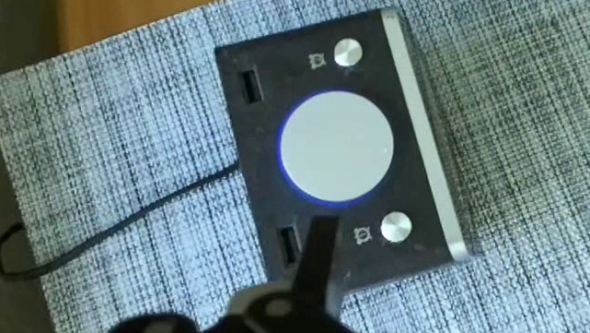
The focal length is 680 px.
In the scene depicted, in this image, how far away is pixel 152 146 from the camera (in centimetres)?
31.7

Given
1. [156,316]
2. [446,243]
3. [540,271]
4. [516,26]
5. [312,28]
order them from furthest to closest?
[516,26], [540,271], [312,28], [446,243], [156,316]

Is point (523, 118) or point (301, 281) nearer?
point (301, 281)

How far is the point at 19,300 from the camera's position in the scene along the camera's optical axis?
1.357ft

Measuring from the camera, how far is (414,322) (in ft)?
0.948

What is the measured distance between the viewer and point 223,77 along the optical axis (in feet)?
0.818

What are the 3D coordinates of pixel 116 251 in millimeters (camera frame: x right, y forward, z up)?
(-76, 310, -37)

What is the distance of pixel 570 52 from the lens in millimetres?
304

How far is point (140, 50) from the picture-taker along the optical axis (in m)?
0.326

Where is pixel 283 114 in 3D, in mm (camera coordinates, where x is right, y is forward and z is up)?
(-4, 244, 18)

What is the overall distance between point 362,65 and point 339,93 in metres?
0.014

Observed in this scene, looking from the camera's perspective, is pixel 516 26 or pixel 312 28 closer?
pixel 312 28

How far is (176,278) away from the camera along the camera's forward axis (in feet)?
0.998

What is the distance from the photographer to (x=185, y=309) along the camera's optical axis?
0.301 metres

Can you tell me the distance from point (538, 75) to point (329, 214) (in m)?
0.136

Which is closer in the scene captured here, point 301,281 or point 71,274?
point 301,281

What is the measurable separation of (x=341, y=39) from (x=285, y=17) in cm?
8.1

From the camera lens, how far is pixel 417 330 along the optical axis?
0.945 feet

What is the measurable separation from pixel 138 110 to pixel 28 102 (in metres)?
0.050

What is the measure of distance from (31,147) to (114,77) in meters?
0.047

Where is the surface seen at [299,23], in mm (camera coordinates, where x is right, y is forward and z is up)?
(3, 321, 67)

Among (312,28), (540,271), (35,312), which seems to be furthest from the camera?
(35,312)

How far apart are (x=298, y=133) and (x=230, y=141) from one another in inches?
3.12
